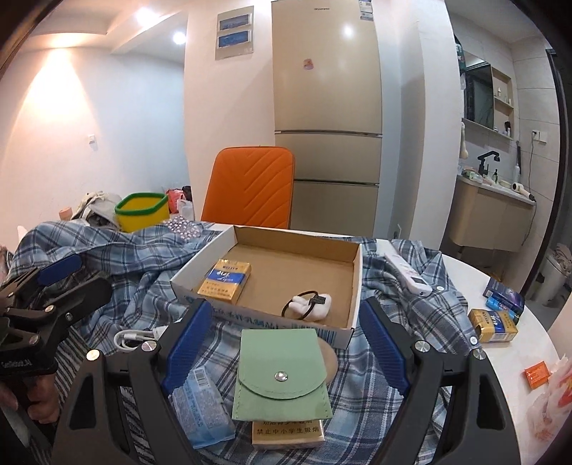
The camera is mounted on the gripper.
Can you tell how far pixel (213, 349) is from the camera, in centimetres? 22.1 cm
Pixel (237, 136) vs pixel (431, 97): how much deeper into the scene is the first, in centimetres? 74.9 cm
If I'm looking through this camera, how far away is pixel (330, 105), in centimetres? 85.8 cm
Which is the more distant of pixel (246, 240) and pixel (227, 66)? pixel (227, 66)
